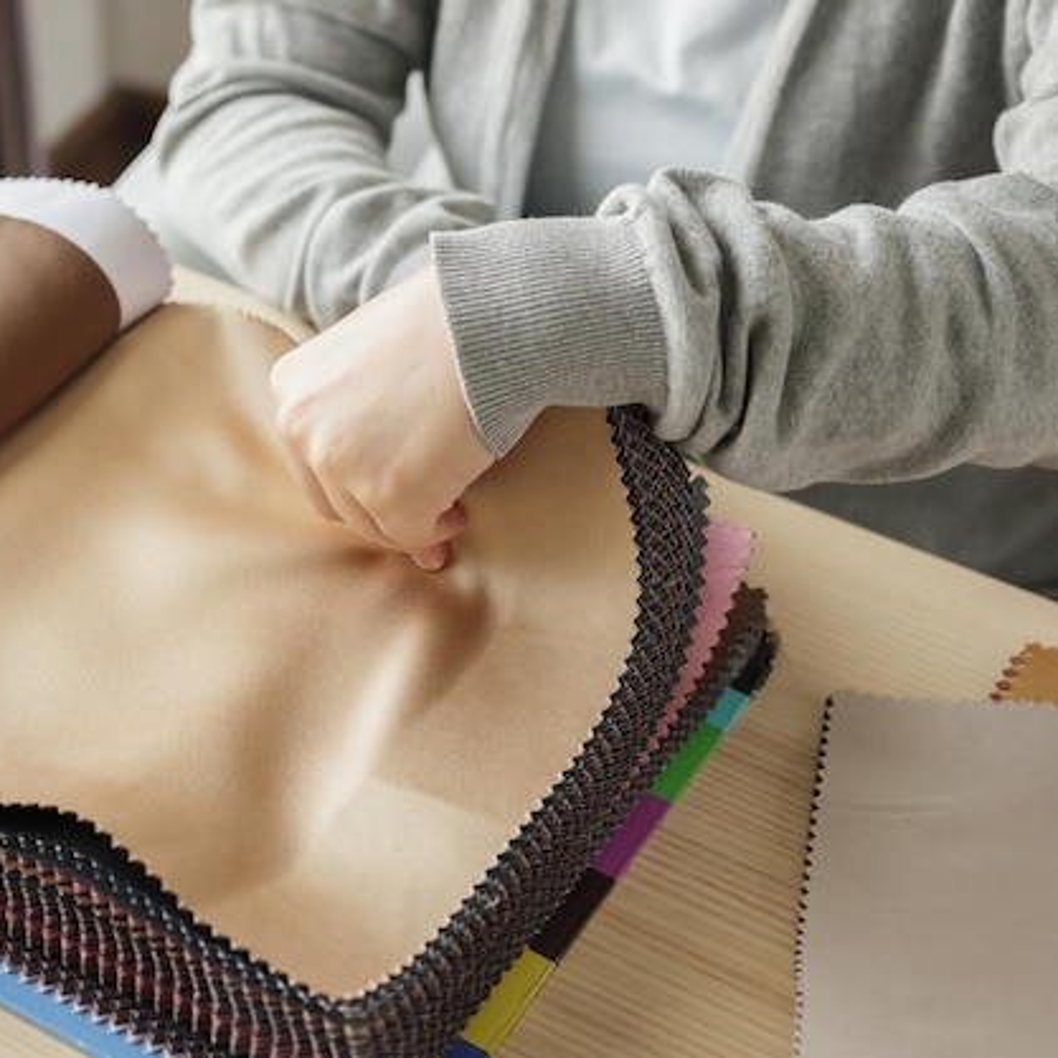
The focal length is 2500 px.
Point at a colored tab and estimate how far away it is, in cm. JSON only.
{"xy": [508, 1000], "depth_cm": 72.5}
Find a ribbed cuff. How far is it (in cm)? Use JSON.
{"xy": [549, 320], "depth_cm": 76.6}
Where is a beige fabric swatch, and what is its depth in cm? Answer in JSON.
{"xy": [216, 655], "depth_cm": 75.0}
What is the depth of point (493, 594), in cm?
77.3
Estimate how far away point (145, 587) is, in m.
0.77
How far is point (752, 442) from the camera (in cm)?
79.7
